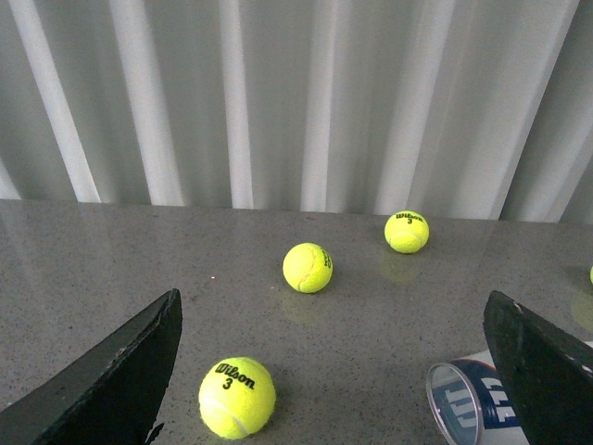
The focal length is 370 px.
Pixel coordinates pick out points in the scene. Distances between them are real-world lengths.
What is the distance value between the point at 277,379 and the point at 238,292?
148mm

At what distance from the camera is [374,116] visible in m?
0.64

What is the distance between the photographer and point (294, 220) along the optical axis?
688 millimetres

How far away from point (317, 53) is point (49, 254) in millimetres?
512

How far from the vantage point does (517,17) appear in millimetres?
544

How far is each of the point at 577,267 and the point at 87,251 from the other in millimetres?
786

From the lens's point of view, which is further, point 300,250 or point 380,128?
point 380,128

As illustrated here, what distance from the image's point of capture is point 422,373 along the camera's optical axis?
407 mm

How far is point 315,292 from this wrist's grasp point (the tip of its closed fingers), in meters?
0.42

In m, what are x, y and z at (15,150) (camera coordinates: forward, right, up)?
(0.672, -0.515, 0.142)

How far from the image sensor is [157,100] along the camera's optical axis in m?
0.60

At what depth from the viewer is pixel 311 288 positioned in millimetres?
490

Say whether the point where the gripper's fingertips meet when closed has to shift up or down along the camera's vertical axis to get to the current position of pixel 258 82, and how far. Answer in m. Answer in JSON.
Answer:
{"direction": "up", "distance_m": 0.253}

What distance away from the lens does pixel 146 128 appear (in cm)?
62.3

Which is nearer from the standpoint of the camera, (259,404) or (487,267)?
(259,404)

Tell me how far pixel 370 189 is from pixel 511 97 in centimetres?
27.7

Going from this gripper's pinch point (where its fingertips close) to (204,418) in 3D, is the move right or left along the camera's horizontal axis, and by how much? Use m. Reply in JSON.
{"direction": "left", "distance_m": 0.088}

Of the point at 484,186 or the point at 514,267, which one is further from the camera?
the point at 484,186

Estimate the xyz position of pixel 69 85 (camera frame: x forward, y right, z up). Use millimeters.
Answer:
(587, -364, 228)

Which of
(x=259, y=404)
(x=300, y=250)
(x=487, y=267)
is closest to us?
(x=259, y=404)

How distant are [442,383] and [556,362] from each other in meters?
0.31

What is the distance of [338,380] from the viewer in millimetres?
394

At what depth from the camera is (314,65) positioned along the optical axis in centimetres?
57.7

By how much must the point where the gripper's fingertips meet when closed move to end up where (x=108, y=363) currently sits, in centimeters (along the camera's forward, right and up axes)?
(-3.2, -4.5, -0.5)

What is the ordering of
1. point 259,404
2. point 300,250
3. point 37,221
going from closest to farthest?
point 259,404 → point 300,250 → point 37,221

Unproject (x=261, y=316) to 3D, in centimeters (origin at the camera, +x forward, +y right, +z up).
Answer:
(47.0, -4.3, -11.2)

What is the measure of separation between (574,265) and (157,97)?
737 mm
